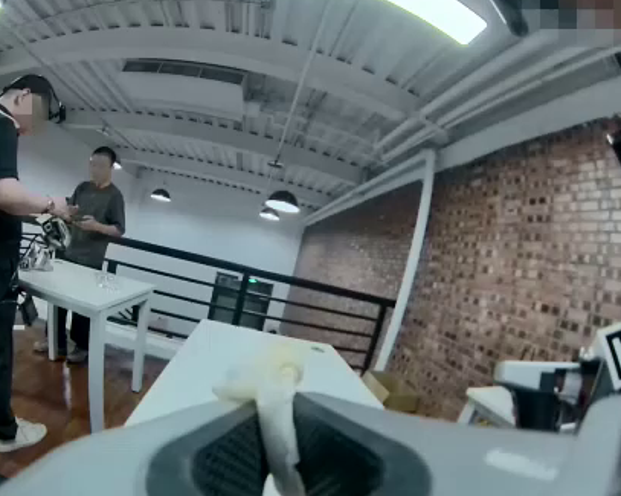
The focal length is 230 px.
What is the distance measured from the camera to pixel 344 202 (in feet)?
13.023

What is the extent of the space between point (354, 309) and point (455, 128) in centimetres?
222.2

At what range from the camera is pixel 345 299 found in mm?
3122

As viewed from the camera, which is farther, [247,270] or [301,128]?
[301,128]

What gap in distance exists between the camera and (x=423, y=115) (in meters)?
1.714

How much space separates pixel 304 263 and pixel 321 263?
0.909 metres

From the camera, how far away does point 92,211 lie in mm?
1040

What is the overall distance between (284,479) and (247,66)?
223.1 centimetres

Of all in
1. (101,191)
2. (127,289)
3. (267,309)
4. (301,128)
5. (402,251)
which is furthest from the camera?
(267,309)

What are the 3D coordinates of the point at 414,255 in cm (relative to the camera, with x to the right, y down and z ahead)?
(91.3, 5.3, 200.0)

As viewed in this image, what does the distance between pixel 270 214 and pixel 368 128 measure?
9.064 ft

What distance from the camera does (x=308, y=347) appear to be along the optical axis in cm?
89.4

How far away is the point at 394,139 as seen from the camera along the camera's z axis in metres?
2.418

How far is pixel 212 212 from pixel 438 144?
14.027ft

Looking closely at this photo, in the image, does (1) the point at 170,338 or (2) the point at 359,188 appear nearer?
(1) the point at 170,338

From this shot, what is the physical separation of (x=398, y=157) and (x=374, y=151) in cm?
32.1

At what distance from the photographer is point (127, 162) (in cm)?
377.4

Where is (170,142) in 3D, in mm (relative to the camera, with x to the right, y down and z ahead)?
(-2338, -1912, 3402)

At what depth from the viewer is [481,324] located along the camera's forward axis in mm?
1364

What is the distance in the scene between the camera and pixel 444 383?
4.726 feet

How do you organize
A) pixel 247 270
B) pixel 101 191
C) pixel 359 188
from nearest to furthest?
pixel 101 191 → pixel 247 270 → pixel 359 188

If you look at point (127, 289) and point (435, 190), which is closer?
point (127, 289)

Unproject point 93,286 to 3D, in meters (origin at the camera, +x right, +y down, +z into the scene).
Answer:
(-0.977, 0.148, 0.757)
